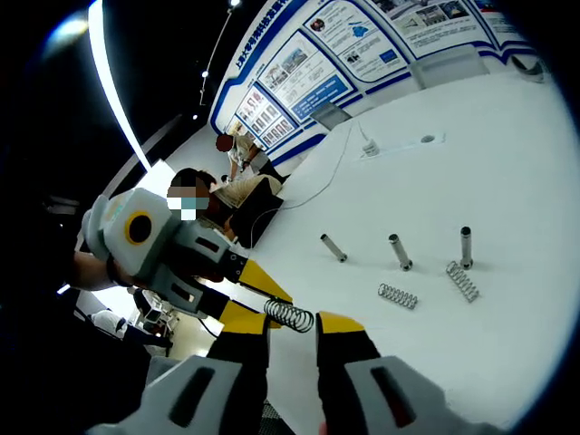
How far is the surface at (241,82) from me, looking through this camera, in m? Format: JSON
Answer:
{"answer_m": 2.46}
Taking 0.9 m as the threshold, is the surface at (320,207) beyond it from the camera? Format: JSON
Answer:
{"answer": false}
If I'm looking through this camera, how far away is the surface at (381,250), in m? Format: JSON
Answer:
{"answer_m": 0.25}
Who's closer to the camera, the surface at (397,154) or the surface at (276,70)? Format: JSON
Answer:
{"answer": "surface at (397,154)"}
